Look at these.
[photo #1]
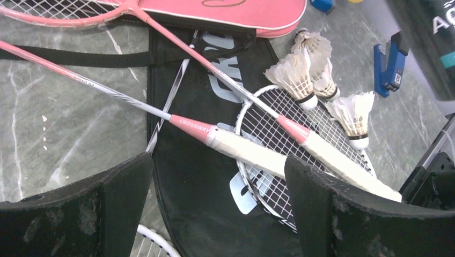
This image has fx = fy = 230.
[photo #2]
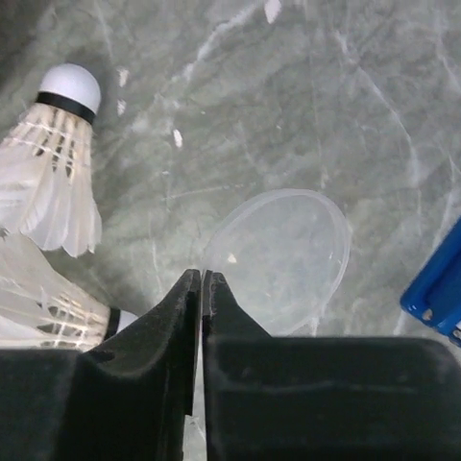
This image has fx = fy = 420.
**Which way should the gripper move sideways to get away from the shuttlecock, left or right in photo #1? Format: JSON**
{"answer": "left"}

